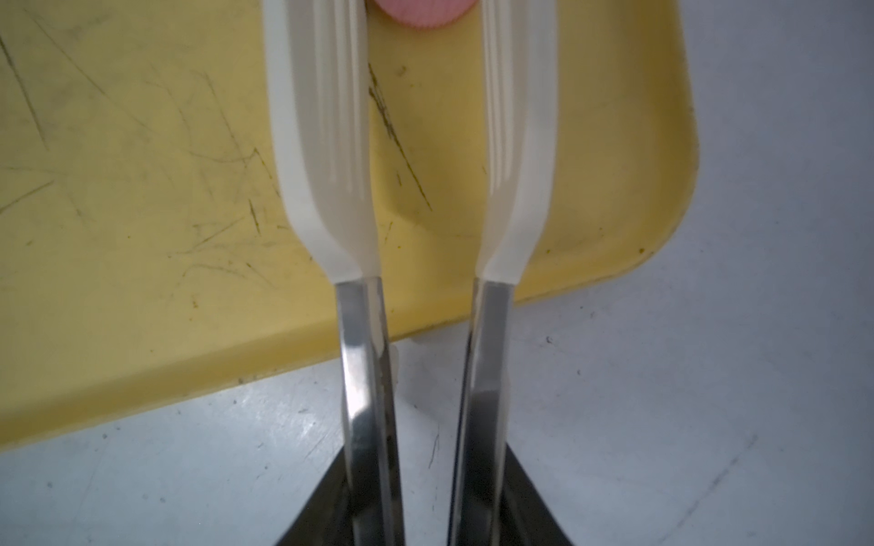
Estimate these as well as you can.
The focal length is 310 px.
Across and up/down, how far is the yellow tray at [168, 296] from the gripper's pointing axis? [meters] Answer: left by 0.090 meters, then up by 0.034 meters
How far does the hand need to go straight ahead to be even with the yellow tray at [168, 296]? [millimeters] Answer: roughly 28 millimeters
